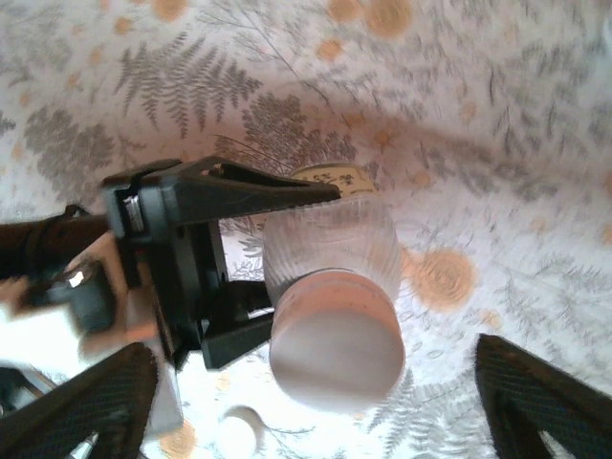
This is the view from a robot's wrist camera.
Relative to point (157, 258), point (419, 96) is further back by 5.3 inches.
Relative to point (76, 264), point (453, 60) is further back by 6.8 inches.
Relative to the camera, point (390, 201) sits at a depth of 11.6 inches.
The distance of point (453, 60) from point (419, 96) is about 1.5 inches.
